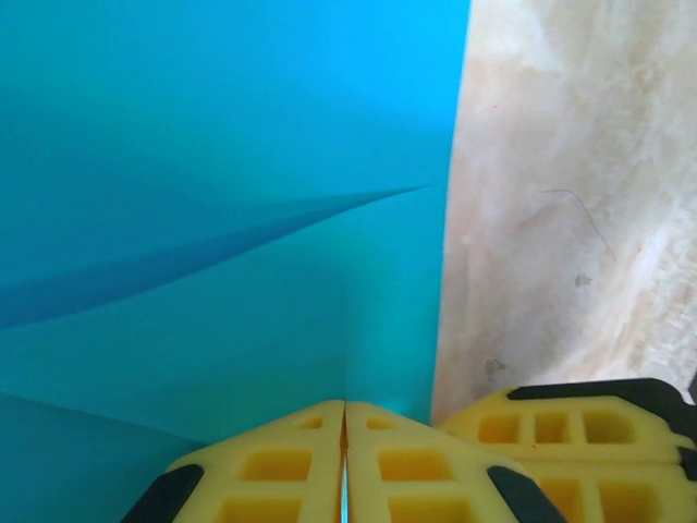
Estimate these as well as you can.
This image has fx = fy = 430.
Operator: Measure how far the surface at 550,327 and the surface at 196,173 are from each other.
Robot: 13.5 centimetres
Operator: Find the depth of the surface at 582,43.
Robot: 11.0 centimetres
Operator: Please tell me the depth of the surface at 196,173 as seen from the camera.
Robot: 6.1 centimetres
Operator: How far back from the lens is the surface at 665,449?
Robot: 7.8 centimetres
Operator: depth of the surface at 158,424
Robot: 6.9 centimetres
